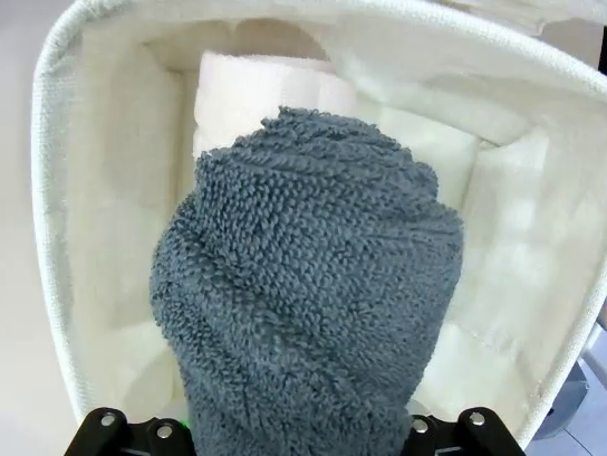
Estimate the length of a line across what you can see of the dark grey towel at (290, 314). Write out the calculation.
Physical span ≈ 6.8 cm
Endpoints: (152, 270), (428, 359)
Span in the image = √((428 − 152)² + (359 − 270)²) = 290 px
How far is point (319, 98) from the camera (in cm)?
14.6
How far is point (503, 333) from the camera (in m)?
0.223
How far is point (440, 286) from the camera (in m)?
0.088
